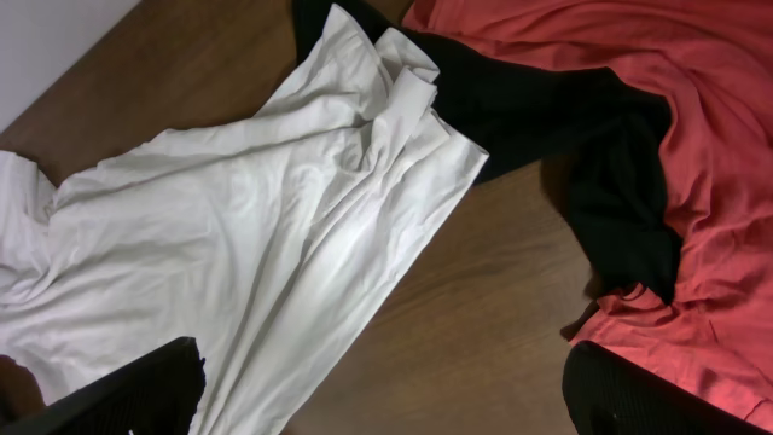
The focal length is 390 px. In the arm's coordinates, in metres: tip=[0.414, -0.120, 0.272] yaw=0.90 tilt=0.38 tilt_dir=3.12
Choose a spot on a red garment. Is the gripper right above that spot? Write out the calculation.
Red garment: pixel (685, 48)
Where the gripper would land: (456, 217)
Error right in the picture ≈ 0.159 m
Error up in the picture ≈ 0.131 m
Picture right, in the arm's axes = (cos(yaw), sin(yaw)) = (cos(0.90), sin(0.90)) = (0.622, 0.783)
Picture up, in the arm's axes = (-sin(yaw), cos(yaw)) = (-0.783, 0.622)
Move = error right * picture right + error up * picture up = 0.159 * (0.622, 0.783) + 0.131 * (-0.783, 0.622) = (-0.004, 0.206) m
New position = tip + move = (0.414, -0.120) + (-0.004, 0.206) = (0.410, 0.086) m
Distance to move = sqrt((-0.004)^2 + 0.206^2) = 0.206 m
Lined up (within 0.02 m)? 0.206 >= 0.02, so no
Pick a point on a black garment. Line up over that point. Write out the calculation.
Black garment: pixel (533, 112)
Where the gripper would land: (456, 217)
Error right in the picture ≈ 0.061 m
Error up in the picture ≈ 0.092 m
Picture right, in the arm's axes = (cos(yaw), sin(yaw)) = (cos(0.90), sin(0.90)) = (0.622, 0.783)
Picture up, in the arm's axes = (-sin(yaw), cos(yaw)) = (-0.783, 0.622)
Move = error right * picture right + error up * picture up = 0.061 * (0.622, 0.783) + 0.092 * (-0.783, 0.622) = (-0.034, 0.105) m
New position = tip + move = (0.414, -0.120) + (-0.034, 0.105) = (0.380, -0.015) m
Distance to move = sqrt((-0.034)^2 + 0.105^2) = 0.110 m
Lined up before the move (within 0.02 m)? 0.110 >= 0.02, so no
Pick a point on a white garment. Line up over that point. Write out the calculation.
White garment: pixel (237, 237)
Where the gripper would land: (456, 217)
Error right in the picture ≈ -0.230 m
Error up in the picture ≈ -0.030 m
Picture right, in the arm's axes = (cos(yaw), sin(yaw)) = (cos(0.90), sin(0.90)) = (0.622, 0.783)
Picture up, in the arm's axes = (-sin(yaw), cos(yaw)) = (-0.783, 0.622)
Move = error right * picture right + error up * picture up = -0.230 * (0.622, 0.783) + (-0.030) * (-0.783, 0.622) = (-0.120, -0.199) m
New position = tip + move = (0.414, -0.120) + (-0.120, -0.199) = (0.294, -0.319) m
Distance to move = sqrt((-0.120)^2 + (-0.199)^2) = 0.232 m
Lined up before the move (within 0.02 m)? 0.232 >= 0.02, so no
